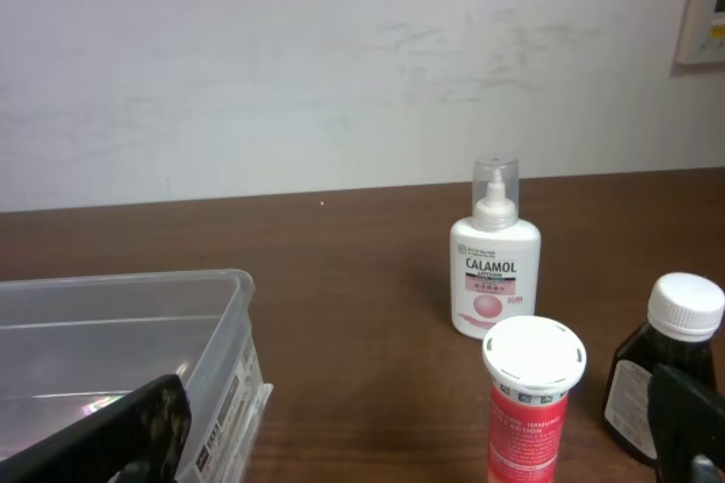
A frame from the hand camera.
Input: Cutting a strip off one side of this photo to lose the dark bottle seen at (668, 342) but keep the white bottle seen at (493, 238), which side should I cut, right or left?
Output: right
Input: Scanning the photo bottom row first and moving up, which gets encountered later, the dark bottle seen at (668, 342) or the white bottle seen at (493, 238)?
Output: the white bottle
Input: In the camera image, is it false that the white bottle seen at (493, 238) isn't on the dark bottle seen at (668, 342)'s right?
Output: no
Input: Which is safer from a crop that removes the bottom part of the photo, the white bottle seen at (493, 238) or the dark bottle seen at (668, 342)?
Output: the white bottle
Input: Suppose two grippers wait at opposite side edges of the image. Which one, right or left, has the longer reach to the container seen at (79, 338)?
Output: right
